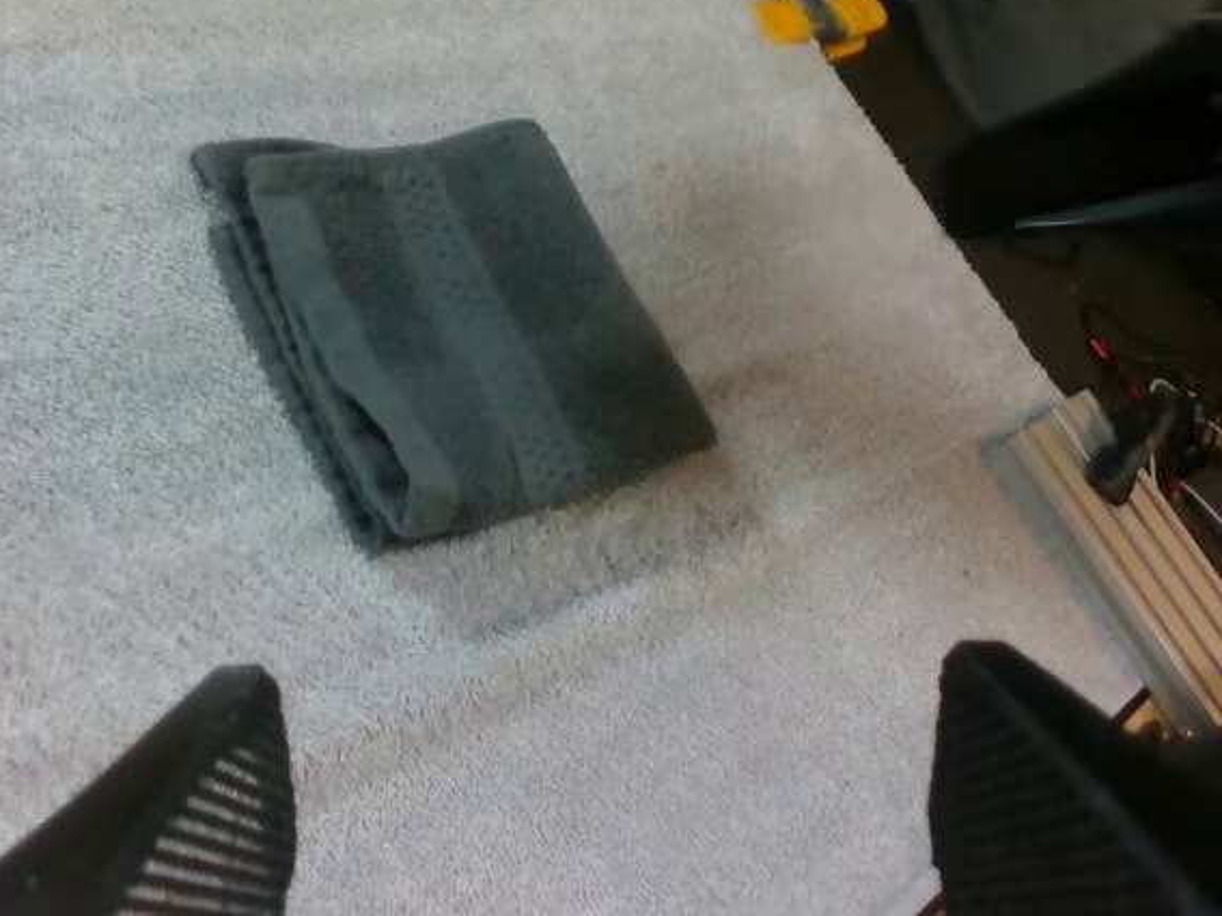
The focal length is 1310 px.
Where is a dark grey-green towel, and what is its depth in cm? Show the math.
Location: (462, 354)
Edges: (372, 152), (540, 506)
Size in pixels = sqrt((540 - 372)^2 + (506 - 152)^2) = 392 px
Real size ≈ 14.1 cm
Distance from the camera = focal length * real size / size in pixels = 1310 * 14.1 / 392 = 47.1 cm
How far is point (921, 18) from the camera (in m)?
1.20
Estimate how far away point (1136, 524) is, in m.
0.59
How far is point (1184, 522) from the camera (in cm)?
61.0
